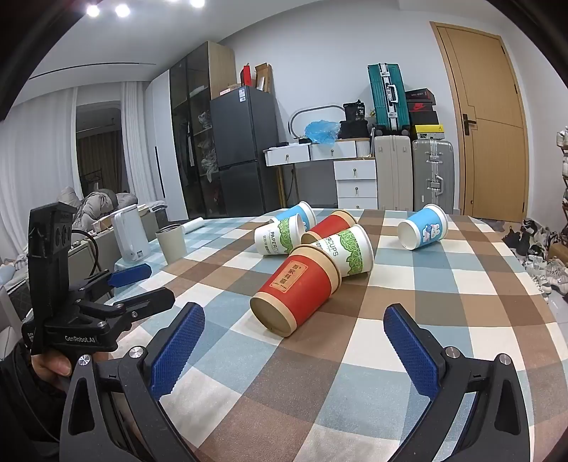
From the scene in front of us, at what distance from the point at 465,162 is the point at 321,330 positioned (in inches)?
101.02

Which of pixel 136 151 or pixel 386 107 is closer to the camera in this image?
pixel 386 107

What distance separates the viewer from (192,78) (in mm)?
2111

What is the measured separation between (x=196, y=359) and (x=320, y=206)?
2.42 meters

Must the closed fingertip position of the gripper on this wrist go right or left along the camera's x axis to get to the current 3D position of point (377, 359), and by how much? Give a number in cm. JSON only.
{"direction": "right", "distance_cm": 7.2}

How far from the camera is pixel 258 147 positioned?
208.4 centimetres

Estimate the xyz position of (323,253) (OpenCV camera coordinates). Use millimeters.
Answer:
(33, 10, 230)

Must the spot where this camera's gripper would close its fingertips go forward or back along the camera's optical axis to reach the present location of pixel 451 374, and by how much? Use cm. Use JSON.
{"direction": "back", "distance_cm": 8.3}

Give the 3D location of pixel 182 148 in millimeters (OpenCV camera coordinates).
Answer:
(-1632, -1419, 2687)

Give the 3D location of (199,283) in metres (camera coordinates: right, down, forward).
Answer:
(-0.158, 0.065, 0.338)

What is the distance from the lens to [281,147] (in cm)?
191.9

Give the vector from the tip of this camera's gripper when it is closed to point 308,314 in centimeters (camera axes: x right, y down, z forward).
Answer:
(1.4, 3.4, 8.3)

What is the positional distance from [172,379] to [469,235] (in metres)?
0.51

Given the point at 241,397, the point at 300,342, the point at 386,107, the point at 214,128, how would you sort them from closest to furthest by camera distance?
1. the point at 241,397
2. the point at 300,342
3. the point at 386,107
4. the point at 214,128

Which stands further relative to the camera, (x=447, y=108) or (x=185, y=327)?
(x=447, y=108)

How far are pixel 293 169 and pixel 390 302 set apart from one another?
2.45 metres

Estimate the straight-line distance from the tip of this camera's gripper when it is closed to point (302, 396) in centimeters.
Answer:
8.2

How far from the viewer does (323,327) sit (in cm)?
21.2

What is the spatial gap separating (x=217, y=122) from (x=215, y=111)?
0.489ft

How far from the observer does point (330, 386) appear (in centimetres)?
14.4

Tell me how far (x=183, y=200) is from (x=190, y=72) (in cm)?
201.8

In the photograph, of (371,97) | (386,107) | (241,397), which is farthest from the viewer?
(371,97)

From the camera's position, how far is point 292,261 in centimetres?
22.6

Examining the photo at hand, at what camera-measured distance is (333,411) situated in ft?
0.40

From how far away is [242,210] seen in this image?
2.40 m

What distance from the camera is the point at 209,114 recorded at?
7.474 feet

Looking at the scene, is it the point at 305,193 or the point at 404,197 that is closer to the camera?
the point at 404,197
